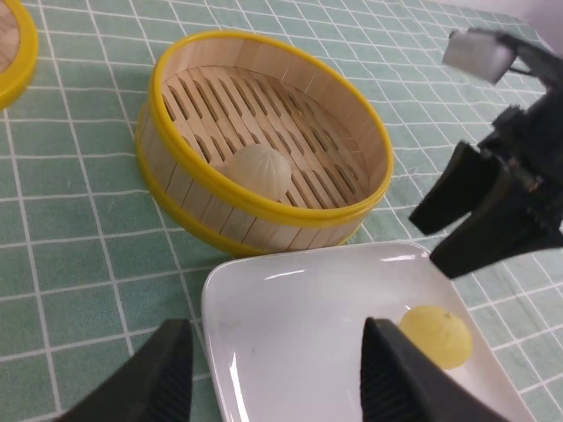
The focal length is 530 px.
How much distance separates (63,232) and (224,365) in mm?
149

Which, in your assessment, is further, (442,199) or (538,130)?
(442,199)

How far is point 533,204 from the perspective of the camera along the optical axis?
28.4cm

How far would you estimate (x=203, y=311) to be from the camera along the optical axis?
0.358 meters

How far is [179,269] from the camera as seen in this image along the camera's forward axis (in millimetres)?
389

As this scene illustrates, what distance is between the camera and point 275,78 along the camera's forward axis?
537 millimetres

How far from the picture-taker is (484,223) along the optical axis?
0.956ft

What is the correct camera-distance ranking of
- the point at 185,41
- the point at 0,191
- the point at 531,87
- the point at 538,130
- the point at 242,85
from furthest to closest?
the point at 531,87
the point at 242,85
the point at 185,41
the point at 0,191
the point at 538,130

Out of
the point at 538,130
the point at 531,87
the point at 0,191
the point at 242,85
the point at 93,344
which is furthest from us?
the point at 531,87

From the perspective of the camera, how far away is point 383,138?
0.486 meters

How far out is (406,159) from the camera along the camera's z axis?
59.3cm

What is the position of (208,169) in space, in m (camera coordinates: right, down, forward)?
(-0.051, -0.029, 0.367)

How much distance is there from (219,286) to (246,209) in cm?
5.8

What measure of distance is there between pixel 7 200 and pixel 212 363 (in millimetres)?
187

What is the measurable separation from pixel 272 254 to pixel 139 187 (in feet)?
0.398

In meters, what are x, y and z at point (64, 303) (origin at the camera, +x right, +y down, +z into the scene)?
(-0.141, 0.061, 0.340)

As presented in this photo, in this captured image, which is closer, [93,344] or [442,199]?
[93,344]

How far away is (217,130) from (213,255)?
117 mm

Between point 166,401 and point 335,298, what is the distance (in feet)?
1.062

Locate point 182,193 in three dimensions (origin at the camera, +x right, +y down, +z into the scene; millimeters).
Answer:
(-73, -13, 385)

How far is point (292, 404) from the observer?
35.1 centimetres

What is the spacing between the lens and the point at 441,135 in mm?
653

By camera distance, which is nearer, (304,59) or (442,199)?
(442,199)
